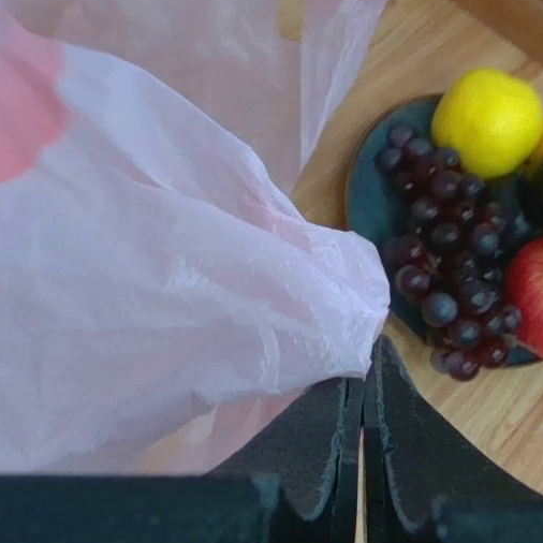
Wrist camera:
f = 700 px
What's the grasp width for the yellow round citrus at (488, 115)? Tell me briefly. The yellow round citrus at (488, 115) measures 6.9 cm across.
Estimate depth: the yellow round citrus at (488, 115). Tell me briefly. The yellow round citrus at (488, 115) lies at roughly 46.6 cm from the camera.
